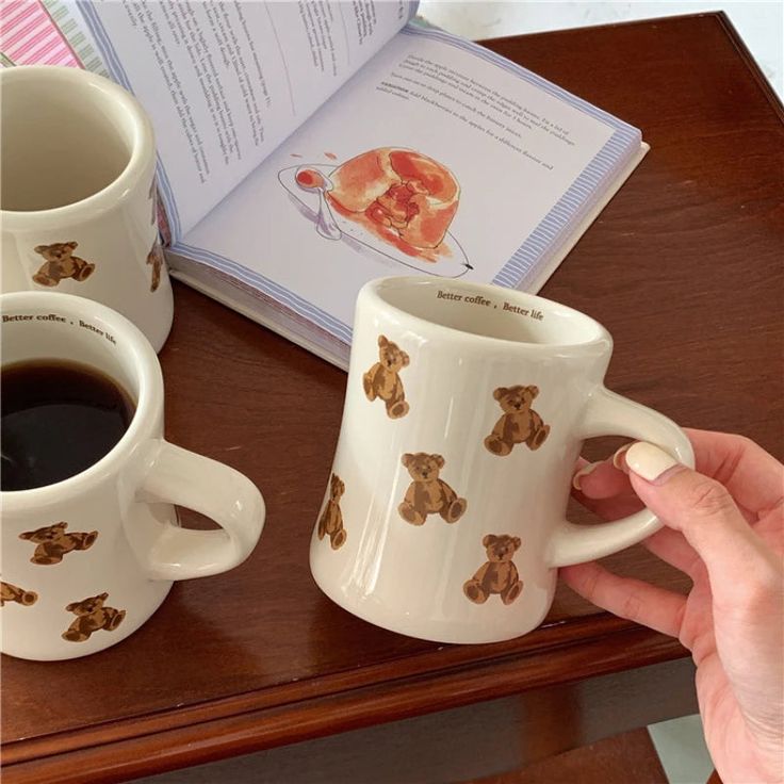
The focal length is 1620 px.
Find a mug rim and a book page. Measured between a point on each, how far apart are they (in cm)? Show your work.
Mug rim: pixel (487, 290), depth ≈ 51.6 cm
Book page: pixel (414, 179), depth ≈ 67.4 cm
Difference in the image plane ≈ 6.0 cm
Depth difference = 67.4 - 51.6 = 15.8 cm
Distance = sqrt(difference in the image plane^2 + depth difference^2) = sqrt(6.0^2 + 15.8^2) = 16.9 cm
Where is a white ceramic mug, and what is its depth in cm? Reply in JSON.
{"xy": [467, 459], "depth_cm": 49.5}
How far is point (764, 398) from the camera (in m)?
0.628
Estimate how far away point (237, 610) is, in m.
0.563
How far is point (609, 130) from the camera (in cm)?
70.4
